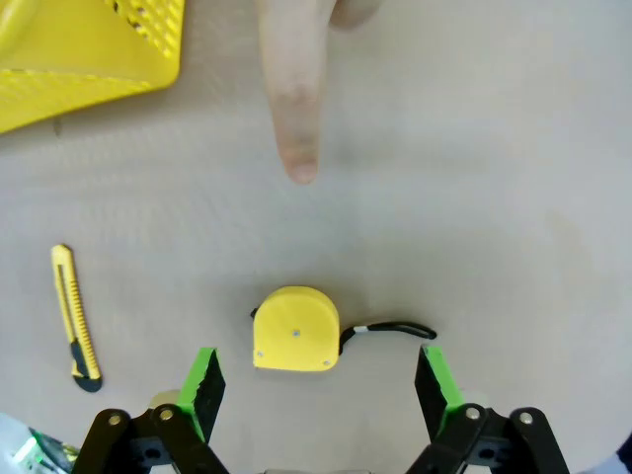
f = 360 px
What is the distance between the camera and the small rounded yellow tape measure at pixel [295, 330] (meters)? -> 0.231 meters.
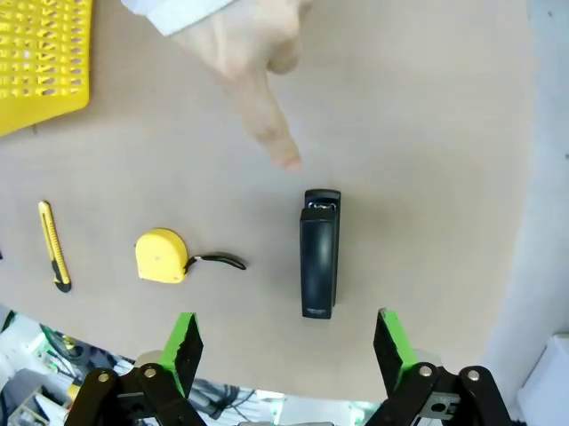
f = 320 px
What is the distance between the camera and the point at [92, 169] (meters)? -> 0.335 meters.
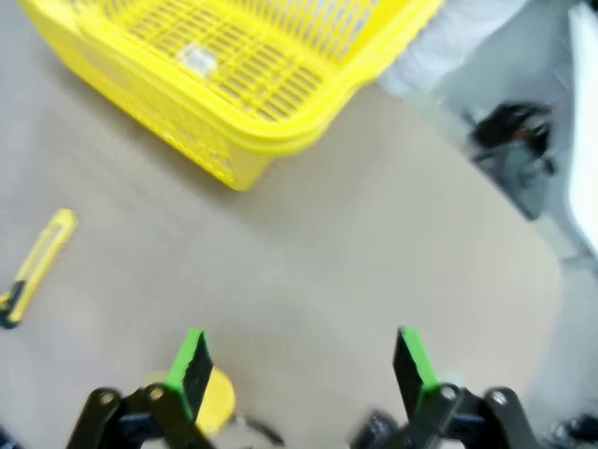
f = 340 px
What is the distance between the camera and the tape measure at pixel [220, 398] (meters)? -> 0.267 meters.
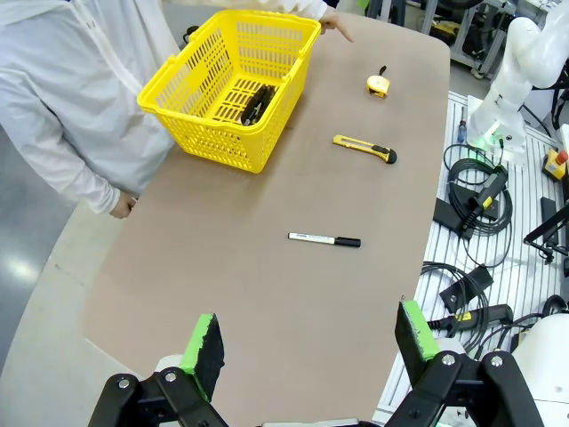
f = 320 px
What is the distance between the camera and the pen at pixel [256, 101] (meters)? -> 0.707 meters.
